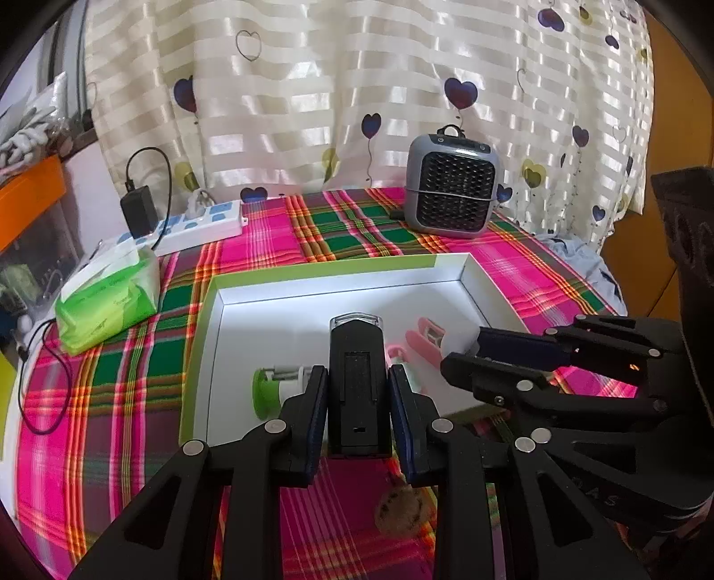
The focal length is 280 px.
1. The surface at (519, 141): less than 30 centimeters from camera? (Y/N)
N
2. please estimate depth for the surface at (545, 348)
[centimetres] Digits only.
11.3
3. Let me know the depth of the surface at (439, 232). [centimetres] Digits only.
33.9
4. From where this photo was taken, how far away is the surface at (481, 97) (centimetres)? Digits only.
36.1
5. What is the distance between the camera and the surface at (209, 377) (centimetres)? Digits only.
17.5
